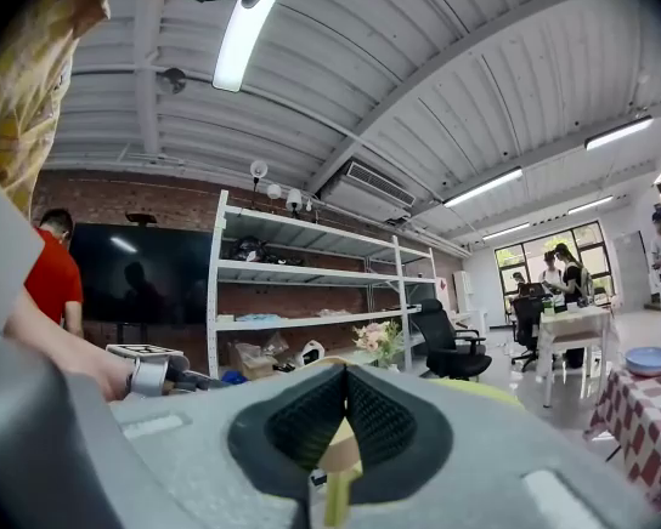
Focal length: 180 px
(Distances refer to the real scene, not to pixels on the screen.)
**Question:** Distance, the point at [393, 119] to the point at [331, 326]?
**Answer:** approx. 2.68 metres

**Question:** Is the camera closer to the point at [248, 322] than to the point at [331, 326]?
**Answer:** yes

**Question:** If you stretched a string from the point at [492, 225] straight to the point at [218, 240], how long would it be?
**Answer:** approx. 5.51 metres

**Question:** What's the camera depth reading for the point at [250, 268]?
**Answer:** approx. 1.38 metres

